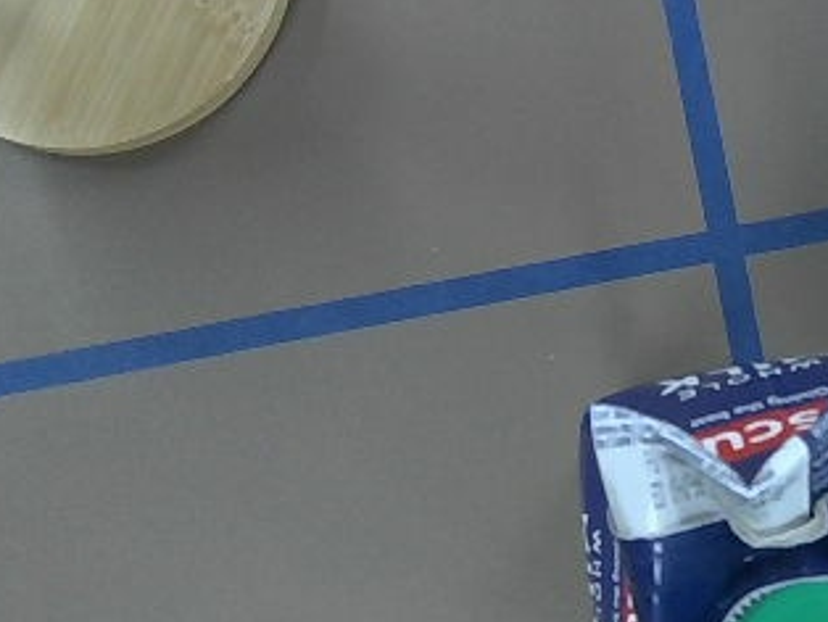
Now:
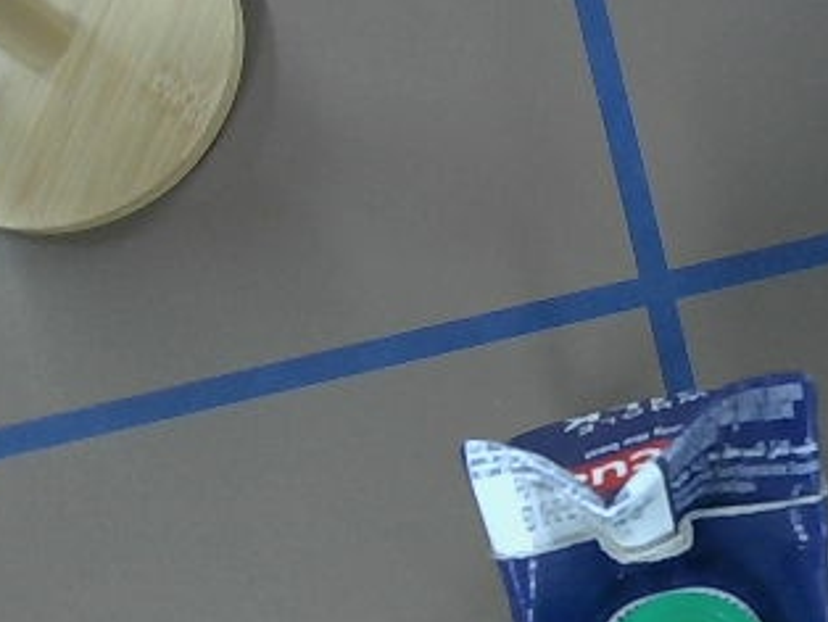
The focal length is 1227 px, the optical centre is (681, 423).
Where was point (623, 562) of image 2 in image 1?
[754, 546]
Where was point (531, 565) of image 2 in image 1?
[657, 547]
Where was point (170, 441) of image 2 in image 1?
[202, 383]
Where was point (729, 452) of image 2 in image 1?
out of view
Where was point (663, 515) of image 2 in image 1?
[802, 496]
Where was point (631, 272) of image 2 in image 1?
[699, 226]
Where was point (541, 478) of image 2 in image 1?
[674, 450]
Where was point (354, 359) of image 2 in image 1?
[402, 305]
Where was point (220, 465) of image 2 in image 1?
[255, 410]
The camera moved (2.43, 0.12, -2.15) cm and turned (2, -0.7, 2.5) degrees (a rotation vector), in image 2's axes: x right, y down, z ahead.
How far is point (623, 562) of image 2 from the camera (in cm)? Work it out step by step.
In image 1: (754, 546)
Lens distortion: small
With the camera's turn undone = (754, 546) rotated by (-2, 0.7, -2.5) degrees = (776, 586)
Disparity in x = 776 − 623 = 153 px
Pixels from centre = 776 − 681 = 95 px
Depth = (focal length × move right − pixels from centre × move ahead) / disparity = (1227 × 2.43 − 95 × (-2.15)) / 153 = (2981.61 − (-204.25)) / 153 = 3185.86 / 153 = 20.8 cm
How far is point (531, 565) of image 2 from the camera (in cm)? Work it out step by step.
In image 1: (657, 547)
Lens distortion: small
With the camera's turn undone = (657, 547) rotated by (-2, 0.7, -2.5) degrees = (678, 591)
Disparity in x = 678 − 531 = 147 px
Pixels from centre = 678 − 681 = -3 px
Depth = (focal length × move right − pixels from centre × move ahead) / disparity = (1227 × 2.43 − (-3) × (-2.15)) / 147 = (2981.61 − 6.45) / 147 = 2975.16 / 147 = 20.2 cm
